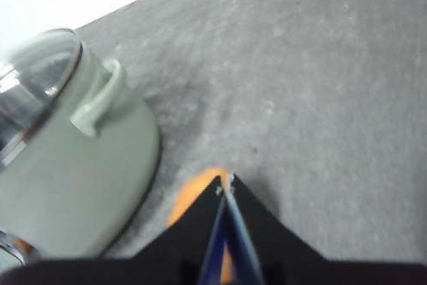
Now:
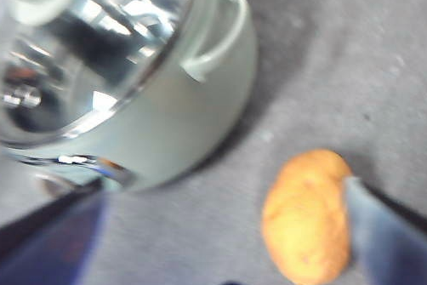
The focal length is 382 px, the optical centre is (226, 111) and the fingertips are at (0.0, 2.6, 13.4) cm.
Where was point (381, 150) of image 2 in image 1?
[270, 169]
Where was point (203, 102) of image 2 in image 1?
[100, 158]
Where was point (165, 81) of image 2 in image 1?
[51, 134]
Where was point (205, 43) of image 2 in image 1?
[87, 100]
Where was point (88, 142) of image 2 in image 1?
out of view
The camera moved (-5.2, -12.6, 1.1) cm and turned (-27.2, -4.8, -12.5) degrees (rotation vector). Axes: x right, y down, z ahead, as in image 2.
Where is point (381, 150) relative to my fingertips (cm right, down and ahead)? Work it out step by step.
In image 1: (270, 169)
Lens distortion: small
Without the rotation = (270, 169) rotated by (27.2, 4.8, 12.5) degrees = (312, -4)
Shift in y = -4 − 150 = -154 px
Pixels from centre = -4 − 111 = -115 px
Depth = (focal length × move down − pixels from centre × move ahead) / shift = (382 × (-12.6) − (-115) × 1.1) / (-154) = (-4813.2 − (-126.5)) / (-154) = -4686.7 / (-154) = 30.4 cm
Right of the camera = (x − centre x) × depth / focal length = (381 − 226) × 30.4 / 382 = 12.3 cm
Down from the camera = (y − centre y) × depth / focal length = (150 − 111) × 30.4 / 382 = 3.1 cm
Offset = (right, down, depth) − fingertips = (12.3, 3.1, 30.4) − (0.0, 2.6, 13.4) = (12.3, 0.5, 17.0) cm
Would closing now pinch that exact spot? no
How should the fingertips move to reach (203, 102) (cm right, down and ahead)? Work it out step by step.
In image 1: (100, 158)
Lens distortion: small
Without the rotation = (100, 158) rotated by (27.2, 4.8, 12.5) degrees = (140, -54)
Shift in y = -54 − 102 = -156 px
Pixels from centre = -54 − 111 = -165 px
Depth = (focal length × move down − pixels from centre × move ahead) / shift = (382 × (-12.6) − (-165) × 1.1) / (-156) = (-4813.2 − (-181.5)) / (-156) = -4631.7 / (-156) = 29.7 cm
Right of the camera = (x − centre x) × depth / focal length = (203 − 226) × 29.7 / 382 = -1.8 cm
Down from the camera = (y − centre y) × depth / focal length = (102 − 111) × 29.7 / 382 = -0.7 cm
Offset = (right, down, depth) − fingertips = (-1.8, -0.7, 29.7) − (0.0, 2.6, 13.4) = (-1.8, -3.3, 16.3) cm
Would closing now pinch that exact spot? no
